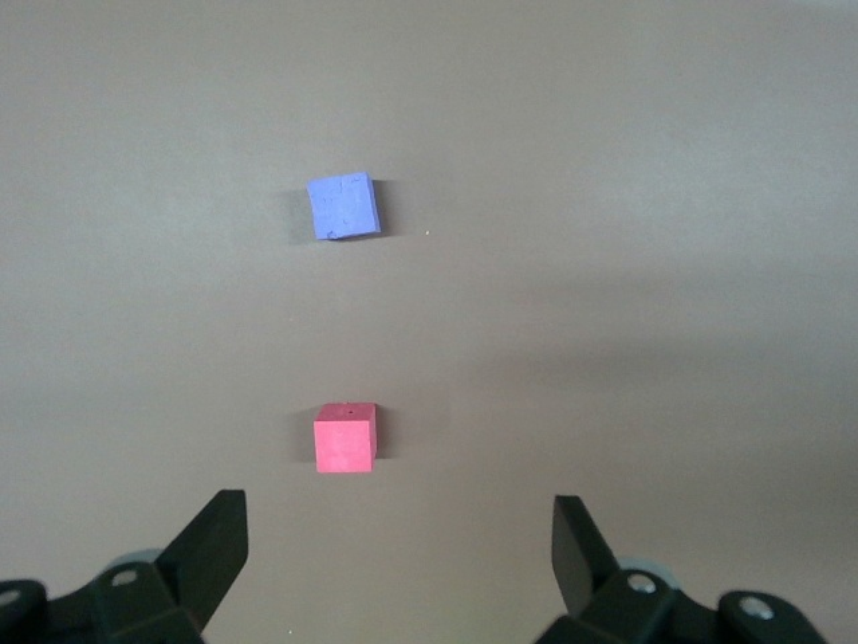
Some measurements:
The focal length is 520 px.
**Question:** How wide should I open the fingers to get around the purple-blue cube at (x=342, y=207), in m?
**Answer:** Somewhere near 0.066 m.

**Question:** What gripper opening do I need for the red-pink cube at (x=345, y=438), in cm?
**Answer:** Looks like 6.8 cm.

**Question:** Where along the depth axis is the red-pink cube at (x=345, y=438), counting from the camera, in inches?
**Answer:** 22.1 in, roughly.

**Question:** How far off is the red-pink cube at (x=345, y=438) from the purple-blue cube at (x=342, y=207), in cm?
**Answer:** approx 24.3 cm

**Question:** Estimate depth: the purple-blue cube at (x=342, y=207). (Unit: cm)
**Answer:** Close to 51.6 cm.

